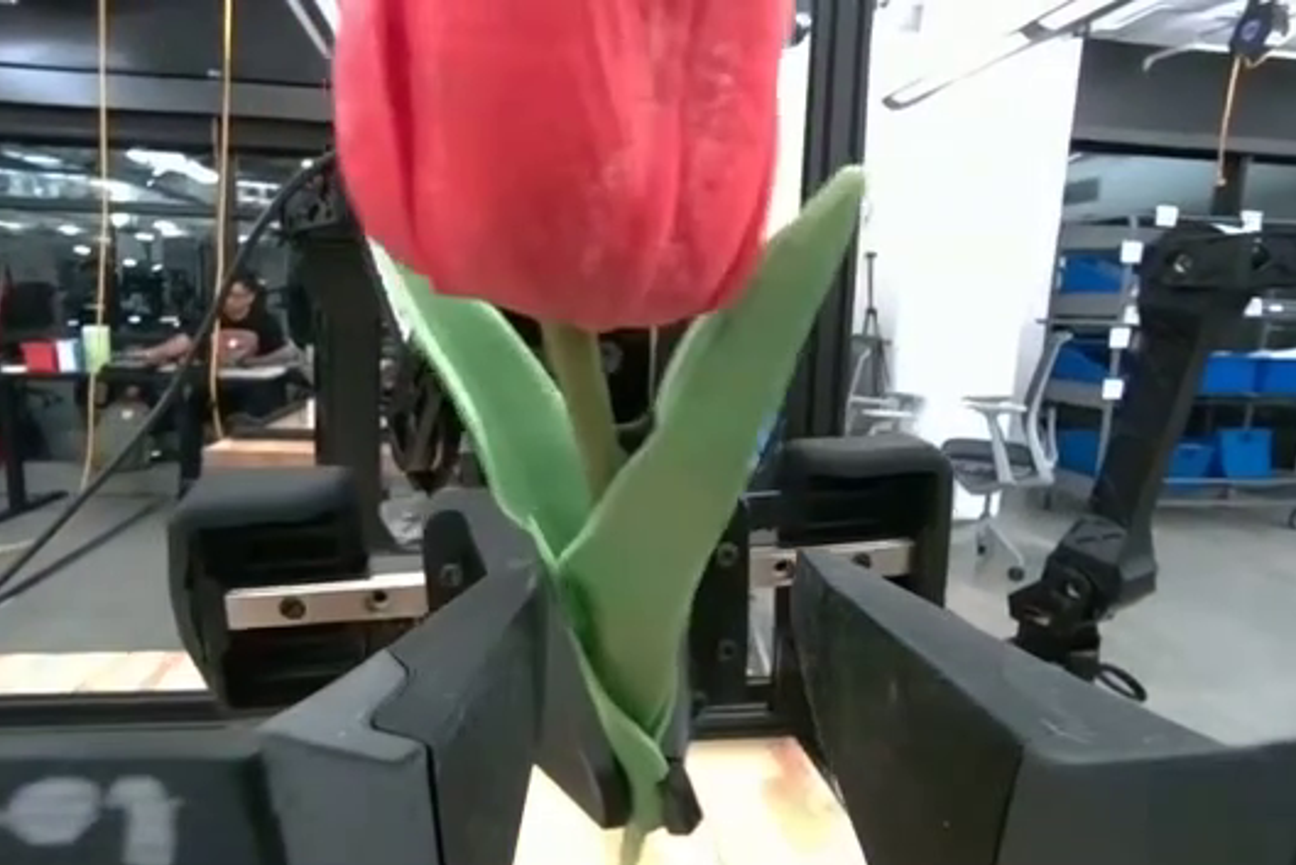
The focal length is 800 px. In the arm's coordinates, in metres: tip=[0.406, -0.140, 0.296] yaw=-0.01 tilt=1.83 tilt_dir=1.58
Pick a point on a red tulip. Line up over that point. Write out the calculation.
Red tulip: at (550, 148)
Spot straight below the gripper: (674, 655)
Gap right in the picture ≈ -0.017 m
Gap up in the picture ≈ -0.044 m, after correcting for the viewing angle (in raw pixels, the point is above the landing spot)
Picture right, in the arm's axes = (cos(yaw), sin(yaw)) = (cos(-0.01), sin(-0.01)) = (1.000, -0.010)
Picture up, in the arm's axes = (-sin(yaw), cos(yaw)) = (0.010, 1.000)
Move = gap right * picture right + gap up * picture up = -0.017 * (1.000, -0.010) + (-0.044) * (0.010, 1.000) = (-0.017, -0.044) m
Target = tip + move = (0.406, -0.140) + (-0.017, -0.044) = (0.389, -0.184) m
Length of the move = sqrt((-0.017)^2 + (-0.044)^2) = 0.047 m
Already lined up (within 0.02 m)? 0.047 >= 0.02, so no
